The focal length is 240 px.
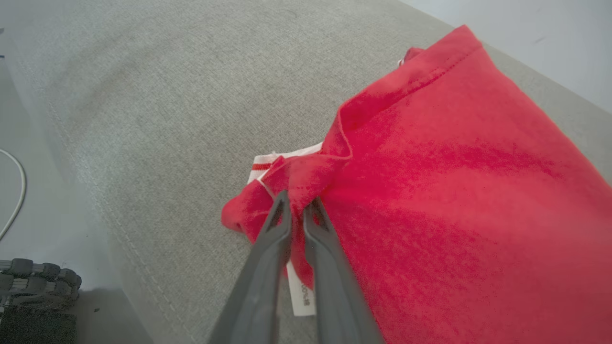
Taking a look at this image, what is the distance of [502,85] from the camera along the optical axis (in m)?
0.129

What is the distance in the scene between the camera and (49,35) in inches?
8.71

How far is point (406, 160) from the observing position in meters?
0.125

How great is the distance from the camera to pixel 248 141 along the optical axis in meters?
0.153

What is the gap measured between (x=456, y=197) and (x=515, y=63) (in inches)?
10.72

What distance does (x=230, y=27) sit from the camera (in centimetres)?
21.4

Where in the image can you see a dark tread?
(33,276)

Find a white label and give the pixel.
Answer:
(302, 294)

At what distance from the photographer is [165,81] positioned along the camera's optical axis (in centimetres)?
18.1

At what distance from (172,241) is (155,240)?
1.1 cm

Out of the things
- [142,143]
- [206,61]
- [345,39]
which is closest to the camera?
[142,143]

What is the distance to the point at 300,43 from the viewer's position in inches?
8.12

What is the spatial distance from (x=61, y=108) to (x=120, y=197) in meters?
0.112

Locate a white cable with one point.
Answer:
[24, 184]

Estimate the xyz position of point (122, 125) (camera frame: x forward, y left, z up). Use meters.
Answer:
(0.168, 0.133, 0.033)

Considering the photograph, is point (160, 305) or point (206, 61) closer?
point (160, 305)

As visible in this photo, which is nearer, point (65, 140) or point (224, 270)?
point (224, 270)

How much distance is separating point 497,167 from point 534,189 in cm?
2.0

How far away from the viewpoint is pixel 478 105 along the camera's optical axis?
127 mm

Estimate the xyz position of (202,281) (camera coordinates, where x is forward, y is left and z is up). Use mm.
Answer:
(124, 55, -59)
